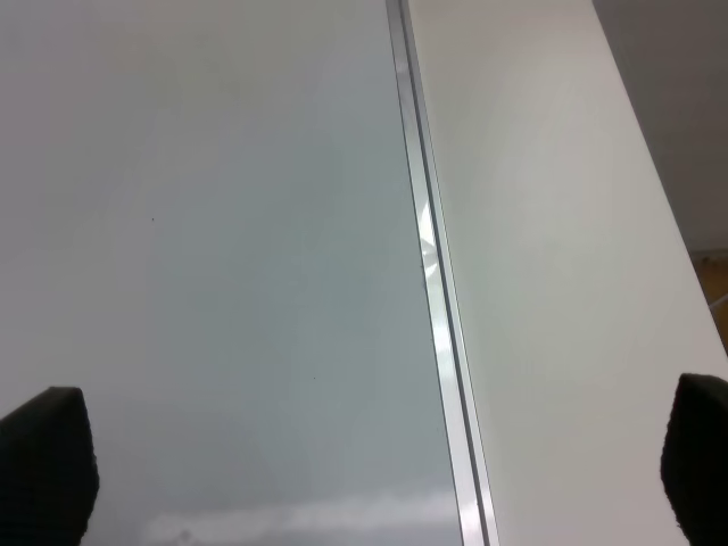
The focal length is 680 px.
please estimate depth for point (155, 321)
Answer in cm. Round it.
Its depth is about 44 cm.
please estimate depth for point (159, 157)
Answer in cm. Round it.
Its depth is about 51 cm.
please estimate depth for point (222, 71)
Answer in cm. Round it.
Its depth is about 57 cm.
please estimate depth for point (265, 74)
Answer in cm. Round it.
Its depth is about 57 cm.
please estimate depth for point (590, 178)
Answer in cm. Round it.
Its depth is about 51 cm.
please estimate depth for point (280, 481)
Answer in cm. Round it.
Its depth is about 38 cm.
How far from the camera would you say point (518, 499) is? Answer in cm. Round it.
Close to 37 cm.
